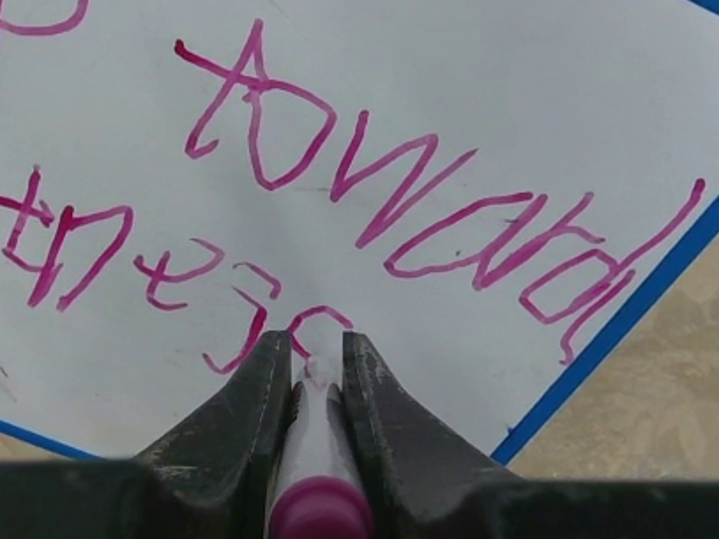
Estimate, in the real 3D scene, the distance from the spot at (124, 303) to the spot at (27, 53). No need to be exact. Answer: The distance is about 3 in.
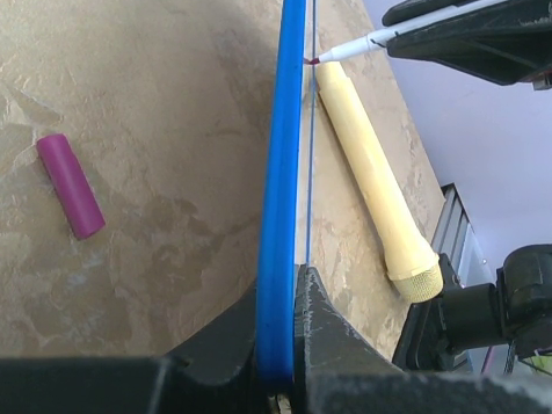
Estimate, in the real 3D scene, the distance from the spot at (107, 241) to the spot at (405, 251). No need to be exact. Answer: The distance is about 11 in.
